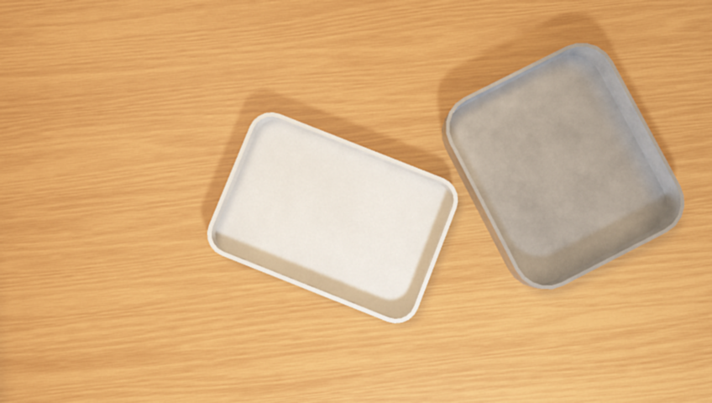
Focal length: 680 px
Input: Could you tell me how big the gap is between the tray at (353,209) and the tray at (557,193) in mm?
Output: 21 millimeters
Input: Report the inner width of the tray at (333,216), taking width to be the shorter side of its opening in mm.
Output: 209 millimeters
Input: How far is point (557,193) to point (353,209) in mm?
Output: 306 millimeters
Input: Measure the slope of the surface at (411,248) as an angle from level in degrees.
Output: 0°
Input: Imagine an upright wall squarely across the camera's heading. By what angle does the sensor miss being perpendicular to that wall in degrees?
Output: 5°
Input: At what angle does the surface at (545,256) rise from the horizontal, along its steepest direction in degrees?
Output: 0°
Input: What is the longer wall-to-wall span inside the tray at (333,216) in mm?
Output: 310 millimeters
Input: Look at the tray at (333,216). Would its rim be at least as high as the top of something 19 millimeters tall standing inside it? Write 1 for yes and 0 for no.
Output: 1
